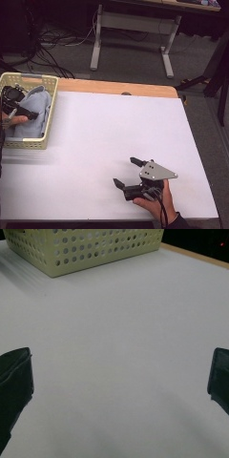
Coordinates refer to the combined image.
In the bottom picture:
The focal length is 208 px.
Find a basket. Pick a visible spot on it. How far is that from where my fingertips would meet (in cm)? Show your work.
Where the fingertips would meet: pixel (119, 355), depth ≈ 11.2 cm
Basket: pixel (92, 248), depth ≈ 34.2 cm
Ahead = object depth - fingertip depth = 34.2 - 11.2 = 23.0 cm
Right of the fingertips ≈ -2.6 cm
Down from the fingertips ≈ -16.3 cm
Distance = sqrt(ahead^2 + right^2 + down^2) = sqrt(23.0^2 + (-2.6)^2 + (-16.3)^2) = 28.3 cm
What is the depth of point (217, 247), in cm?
165.1
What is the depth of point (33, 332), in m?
0.23
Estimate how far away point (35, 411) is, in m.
0.16
